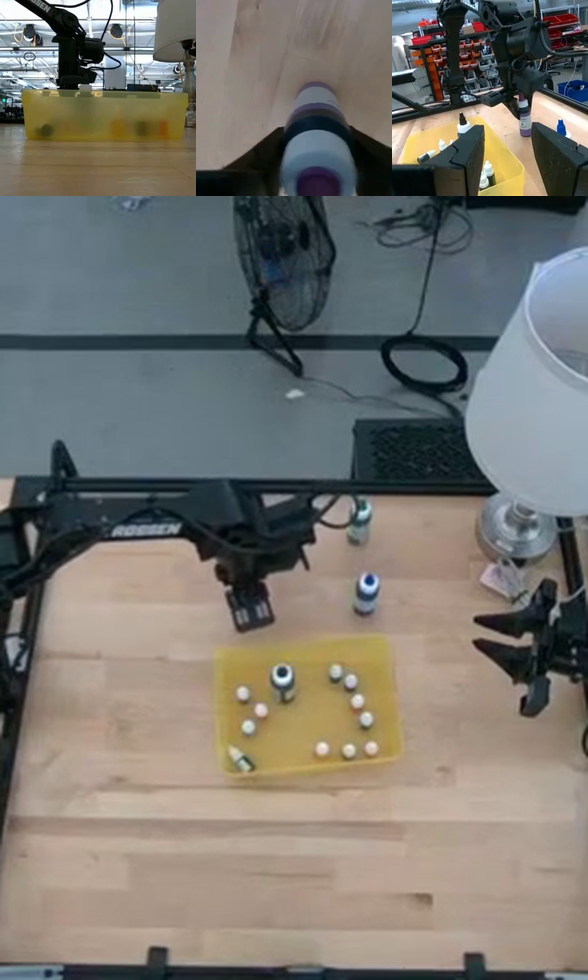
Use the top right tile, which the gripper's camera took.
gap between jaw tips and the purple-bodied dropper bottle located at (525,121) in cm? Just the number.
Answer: 33.7
